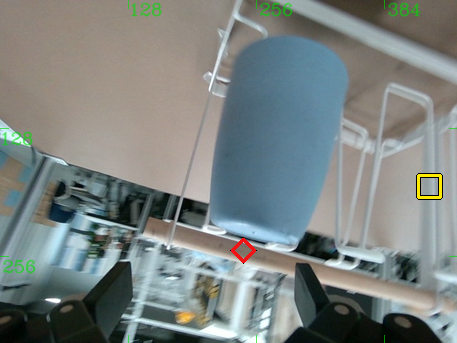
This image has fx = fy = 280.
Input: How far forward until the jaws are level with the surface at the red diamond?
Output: 2.6 cm
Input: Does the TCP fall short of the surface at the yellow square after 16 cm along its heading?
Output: Nope
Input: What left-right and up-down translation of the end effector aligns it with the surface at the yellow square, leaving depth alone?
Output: 17.5 cm right and 4.7 cm up
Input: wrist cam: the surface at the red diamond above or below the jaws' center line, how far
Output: 0.8 cm up
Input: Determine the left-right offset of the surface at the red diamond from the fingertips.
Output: 1.9 cm right
